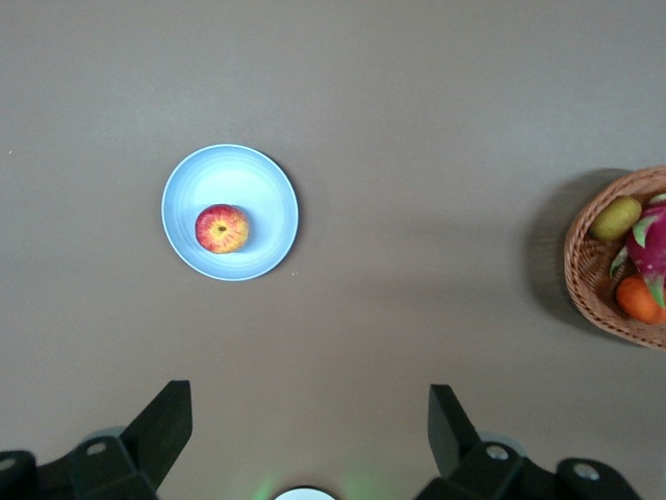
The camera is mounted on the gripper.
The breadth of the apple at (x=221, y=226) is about 7.1cm.
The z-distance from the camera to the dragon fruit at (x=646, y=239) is 54.1cm.
